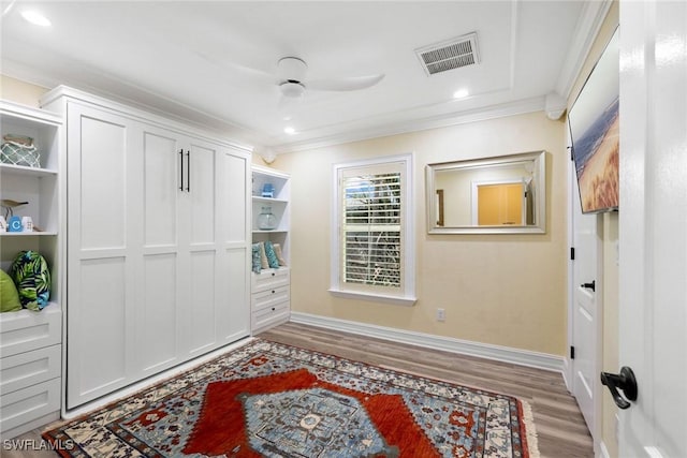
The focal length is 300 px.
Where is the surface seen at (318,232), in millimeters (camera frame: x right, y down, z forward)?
(-345, 44, 4113)

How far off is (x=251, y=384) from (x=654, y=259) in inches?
104

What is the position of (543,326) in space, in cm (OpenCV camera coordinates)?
(190, 93, 286)

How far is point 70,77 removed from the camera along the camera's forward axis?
2412mm

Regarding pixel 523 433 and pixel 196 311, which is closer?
pixel 523 433

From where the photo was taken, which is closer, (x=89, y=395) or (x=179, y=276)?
(x=89, y=395)

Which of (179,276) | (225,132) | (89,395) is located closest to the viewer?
(89,395)

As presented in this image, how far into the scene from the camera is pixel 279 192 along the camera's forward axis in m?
4.38

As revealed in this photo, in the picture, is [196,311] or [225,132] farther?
[225,132]

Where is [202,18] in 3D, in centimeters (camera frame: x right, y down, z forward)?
(-87, -129, 185)

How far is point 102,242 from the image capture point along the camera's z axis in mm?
2295

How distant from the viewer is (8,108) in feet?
6.25

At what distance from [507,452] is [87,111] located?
11.8ft

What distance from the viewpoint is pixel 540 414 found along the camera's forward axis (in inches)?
83.4

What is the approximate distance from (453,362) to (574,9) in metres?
2.88

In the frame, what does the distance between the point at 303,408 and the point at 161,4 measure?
8.95 ft

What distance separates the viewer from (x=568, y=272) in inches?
103

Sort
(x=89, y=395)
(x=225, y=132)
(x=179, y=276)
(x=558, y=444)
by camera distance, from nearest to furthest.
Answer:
(x=558, y=444)
(x=89, y=395)
(x=179, y=276)
(x=225, y=132)

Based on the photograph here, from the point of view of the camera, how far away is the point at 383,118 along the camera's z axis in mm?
3406

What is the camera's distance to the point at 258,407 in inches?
85.7

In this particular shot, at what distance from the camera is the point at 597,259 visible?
68.8 inches

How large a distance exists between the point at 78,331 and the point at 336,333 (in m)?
2.52

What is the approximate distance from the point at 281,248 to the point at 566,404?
349 centimetres
